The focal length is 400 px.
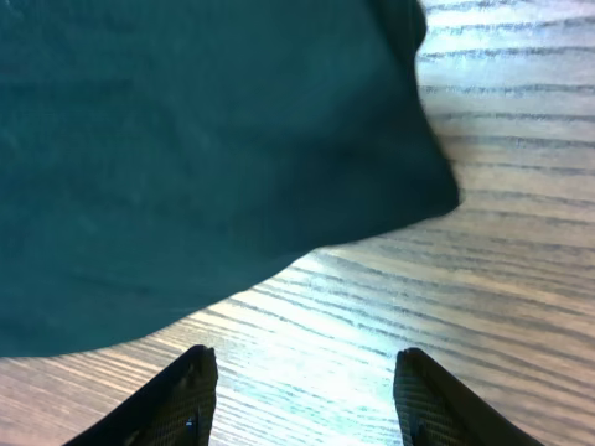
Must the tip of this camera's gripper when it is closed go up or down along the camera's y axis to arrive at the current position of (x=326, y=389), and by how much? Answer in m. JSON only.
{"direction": "down", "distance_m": 0.043}

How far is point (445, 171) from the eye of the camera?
0.150 metres

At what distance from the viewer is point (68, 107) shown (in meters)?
0.192

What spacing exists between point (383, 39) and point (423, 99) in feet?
0.087

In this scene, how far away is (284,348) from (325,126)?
4.05 inches

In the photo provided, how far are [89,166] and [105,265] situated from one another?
1.99 inches

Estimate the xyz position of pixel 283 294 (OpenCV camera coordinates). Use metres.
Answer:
(-0.006, 0.032, 0.183)

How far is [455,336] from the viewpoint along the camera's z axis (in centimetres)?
16.3

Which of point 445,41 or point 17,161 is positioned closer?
point 445,41

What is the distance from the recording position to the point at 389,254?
0.164 meters

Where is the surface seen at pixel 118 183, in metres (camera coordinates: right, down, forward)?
(-0.086, -0.019, 0.193)

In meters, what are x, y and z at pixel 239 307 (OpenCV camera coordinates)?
(-0.027, 0.040, 0.191)

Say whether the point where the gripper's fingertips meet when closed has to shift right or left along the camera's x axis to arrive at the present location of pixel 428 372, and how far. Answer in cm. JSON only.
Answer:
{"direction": "right", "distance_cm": 2.3}

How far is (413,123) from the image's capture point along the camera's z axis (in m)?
0.150

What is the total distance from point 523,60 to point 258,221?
0.385 ft

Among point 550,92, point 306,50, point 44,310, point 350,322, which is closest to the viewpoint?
point 550,92

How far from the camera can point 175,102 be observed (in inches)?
6.90

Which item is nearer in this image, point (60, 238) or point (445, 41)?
point (445, 41)

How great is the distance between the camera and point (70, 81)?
0.617 feet

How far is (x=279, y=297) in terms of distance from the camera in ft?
0.603

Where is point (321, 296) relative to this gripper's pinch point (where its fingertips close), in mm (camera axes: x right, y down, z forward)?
(9, -2, 82)

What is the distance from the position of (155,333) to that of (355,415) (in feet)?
0.356

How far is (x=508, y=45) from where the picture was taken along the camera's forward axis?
5.33 inches

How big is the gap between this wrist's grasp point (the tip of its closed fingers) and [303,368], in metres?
0.099

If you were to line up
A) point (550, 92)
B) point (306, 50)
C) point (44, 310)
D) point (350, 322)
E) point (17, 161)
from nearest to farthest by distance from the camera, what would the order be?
point (550, 92) < point (306, 50) < point (350, 322) < point (17, 161) < point (44, 310)
